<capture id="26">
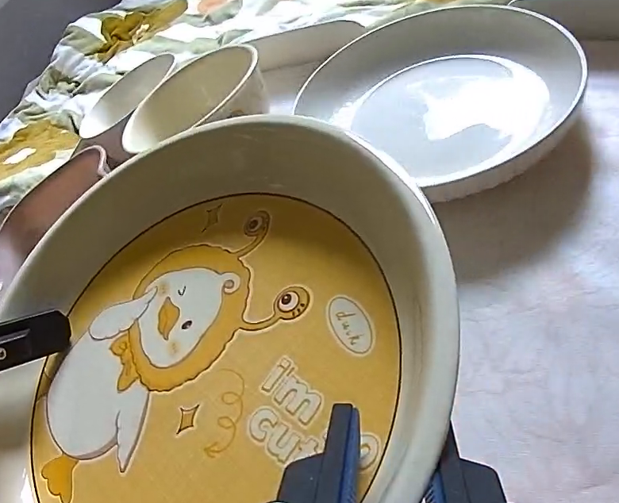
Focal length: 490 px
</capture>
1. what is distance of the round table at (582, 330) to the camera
7.0 inches.
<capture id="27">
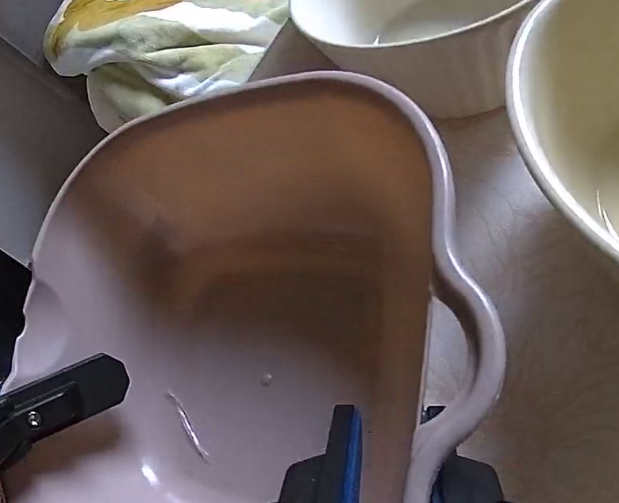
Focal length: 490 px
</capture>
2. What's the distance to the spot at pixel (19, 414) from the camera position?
5.0 inches.
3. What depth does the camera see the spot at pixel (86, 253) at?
7.0 inches.
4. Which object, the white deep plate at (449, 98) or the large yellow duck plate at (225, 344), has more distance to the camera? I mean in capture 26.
The white deep plate.
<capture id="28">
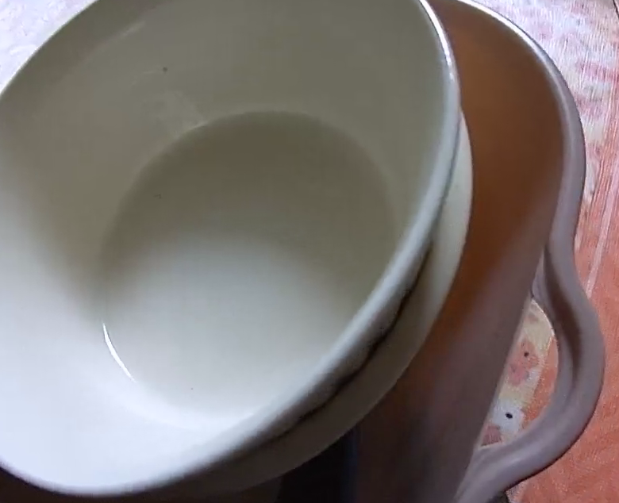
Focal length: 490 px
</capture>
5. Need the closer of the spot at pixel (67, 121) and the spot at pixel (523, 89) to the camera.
The spot at pixel (523, 89).
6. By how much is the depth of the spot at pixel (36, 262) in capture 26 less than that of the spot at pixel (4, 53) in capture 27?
25.2 inches.
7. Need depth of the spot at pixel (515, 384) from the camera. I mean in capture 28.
5.1 inches.
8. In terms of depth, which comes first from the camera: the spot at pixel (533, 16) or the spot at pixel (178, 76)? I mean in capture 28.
The spot at pixel (178, 76).
